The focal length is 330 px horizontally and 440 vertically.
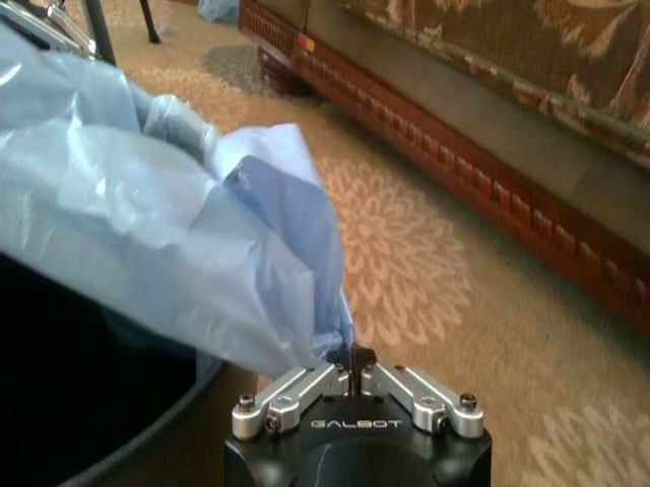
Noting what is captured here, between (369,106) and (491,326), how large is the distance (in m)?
0.45

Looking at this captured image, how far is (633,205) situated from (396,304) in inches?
14.90

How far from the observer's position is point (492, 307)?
24.27 inches

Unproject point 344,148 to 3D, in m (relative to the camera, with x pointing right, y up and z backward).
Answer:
(0.045, 0.201, -0.878)

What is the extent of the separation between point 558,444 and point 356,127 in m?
0.73

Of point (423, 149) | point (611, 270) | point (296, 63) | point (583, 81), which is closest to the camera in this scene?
point (583, 81)

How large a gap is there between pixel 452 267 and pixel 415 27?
0.34 meters

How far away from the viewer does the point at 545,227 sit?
1.922ft

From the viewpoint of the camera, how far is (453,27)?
53.3 cm

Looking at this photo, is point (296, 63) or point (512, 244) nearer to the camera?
point (512, 244)

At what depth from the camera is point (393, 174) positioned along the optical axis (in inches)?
33.44

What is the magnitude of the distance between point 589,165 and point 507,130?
0.436 feet

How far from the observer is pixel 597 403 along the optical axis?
528mm

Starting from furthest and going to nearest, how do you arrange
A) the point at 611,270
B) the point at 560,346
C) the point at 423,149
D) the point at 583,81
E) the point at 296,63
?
the point at 296,63
the point at 423,149
the point at 560,346
the point at 611,270
the point at 583,81

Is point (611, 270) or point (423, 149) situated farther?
point (423, 149)

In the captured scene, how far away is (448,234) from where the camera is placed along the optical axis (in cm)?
73.4

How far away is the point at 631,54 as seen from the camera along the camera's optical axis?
0.41 meters

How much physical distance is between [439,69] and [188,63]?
29.26 inches

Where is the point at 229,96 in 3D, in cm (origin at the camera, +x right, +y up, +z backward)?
(-27.6, 31.9, -91.9)

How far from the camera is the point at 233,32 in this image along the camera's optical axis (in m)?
1.25

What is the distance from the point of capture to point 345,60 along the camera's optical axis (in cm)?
79.5

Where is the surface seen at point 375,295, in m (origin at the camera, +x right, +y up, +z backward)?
(0.082, -0.060, -0.572)

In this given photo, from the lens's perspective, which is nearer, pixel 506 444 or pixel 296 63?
pixel 506 444
